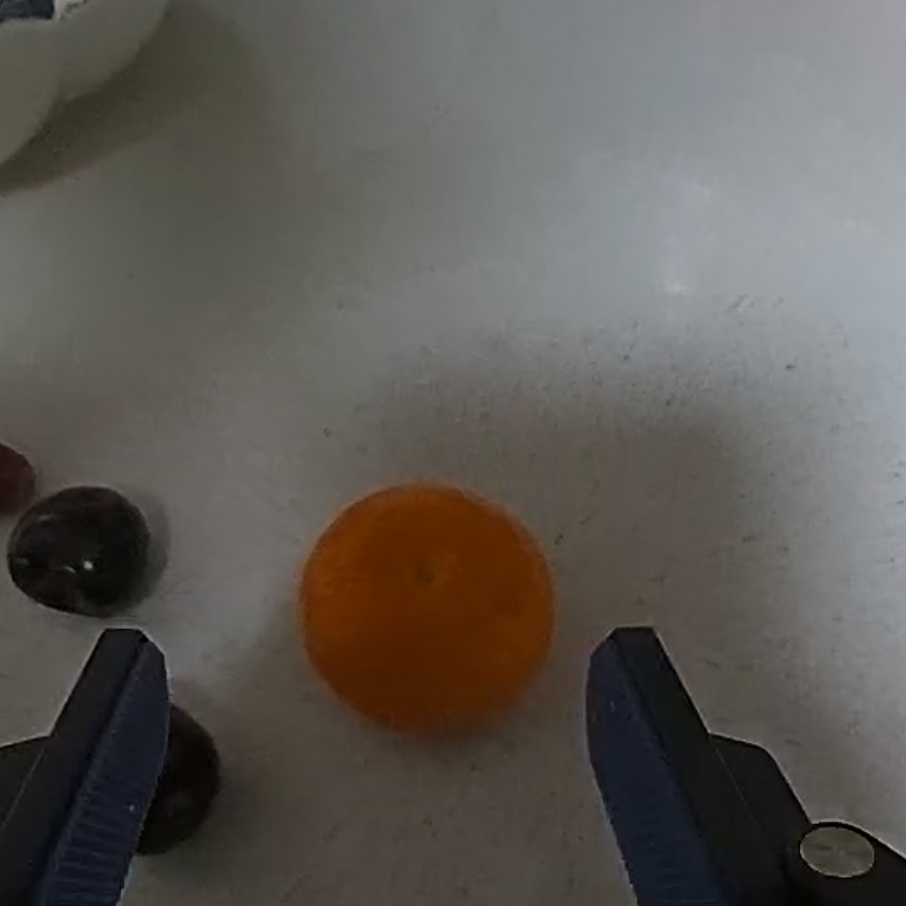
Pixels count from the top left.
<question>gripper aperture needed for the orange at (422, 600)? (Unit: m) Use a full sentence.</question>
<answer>The real-world width of the orange at (422, 600) is close to 0.043 metres.</answer>
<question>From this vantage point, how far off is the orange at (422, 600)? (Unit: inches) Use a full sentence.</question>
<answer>In this image, the depth of the orange at (422, 600) is roughly 6.6 inches.</answer>
